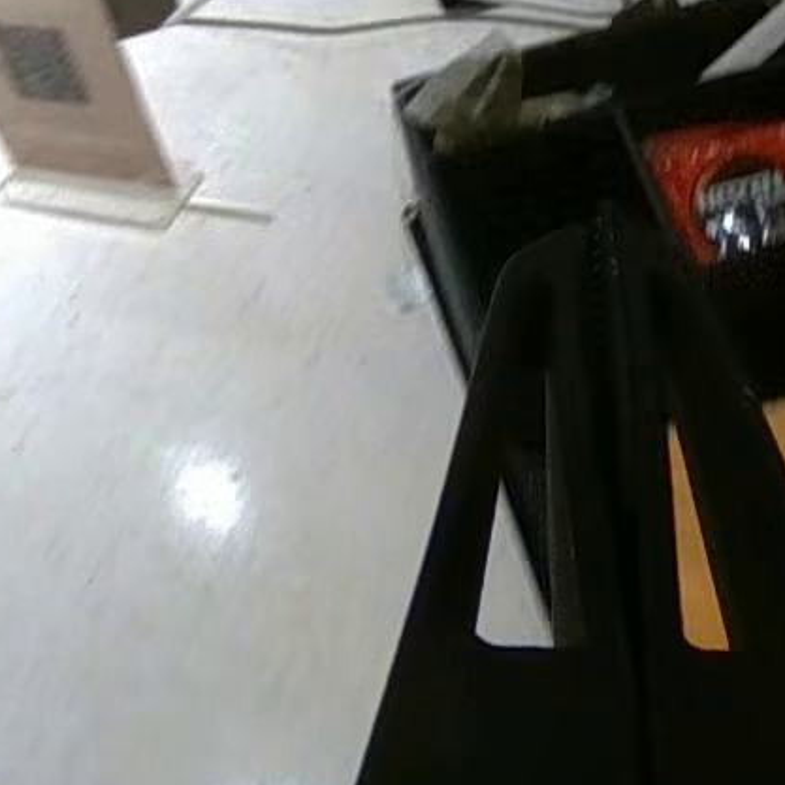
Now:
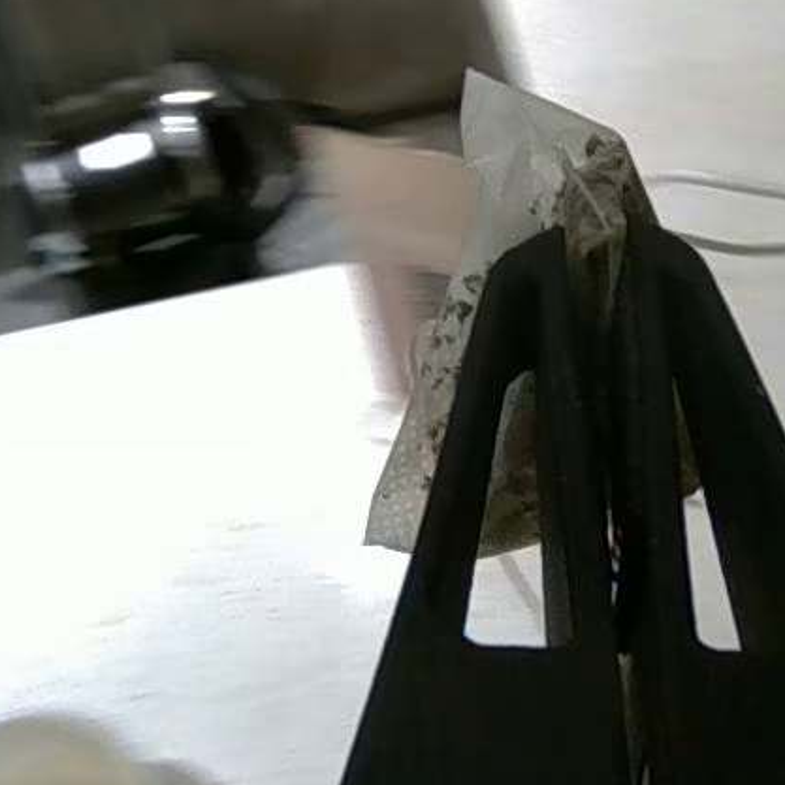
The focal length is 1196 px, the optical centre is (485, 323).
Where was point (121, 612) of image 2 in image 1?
out of view
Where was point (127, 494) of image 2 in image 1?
out of view
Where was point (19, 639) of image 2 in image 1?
out of view
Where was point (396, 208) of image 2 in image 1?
out of view
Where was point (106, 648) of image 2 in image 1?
out of view
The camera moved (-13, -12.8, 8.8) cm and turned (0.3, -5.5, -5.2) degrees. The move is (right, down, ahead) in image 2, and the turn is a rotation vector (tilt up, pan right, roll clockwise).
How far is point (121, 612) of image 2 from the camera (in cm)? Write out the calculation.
Match in image 1: out of view, so can't triangulate
Depth ≈ 49.4 cm
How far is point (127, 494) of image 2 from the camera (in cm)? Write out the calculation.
Match in image 1: out of view, so can't triangulate
Depth ≈ 53.4 cm
